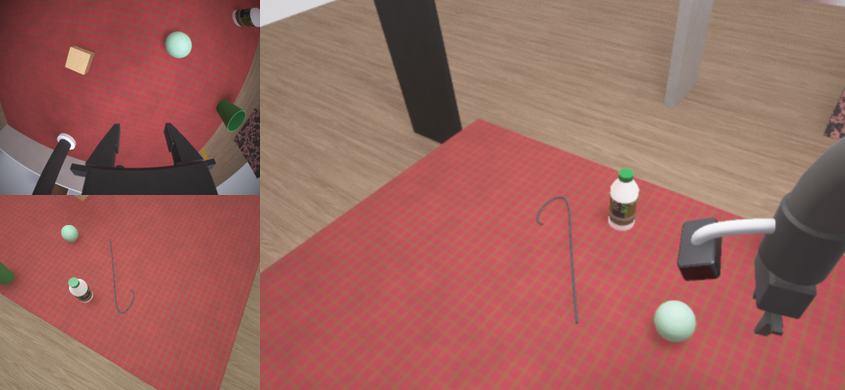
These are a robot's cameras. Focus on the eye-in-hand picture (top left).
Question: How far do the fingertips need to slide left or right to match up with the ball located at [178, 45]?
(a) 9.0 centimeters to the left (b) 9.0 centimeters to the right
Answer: b

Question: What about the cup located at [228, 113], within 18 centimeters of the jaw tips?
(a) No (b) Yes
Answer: a

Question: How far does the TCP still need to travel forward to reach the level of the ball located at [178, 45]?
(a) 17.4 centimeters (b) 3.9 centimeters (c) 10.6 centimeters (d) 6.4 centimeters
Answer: a

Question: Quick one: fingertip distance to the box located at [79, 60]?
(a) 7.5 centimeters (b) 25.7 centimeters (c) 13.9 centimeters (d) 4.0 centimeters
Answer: b

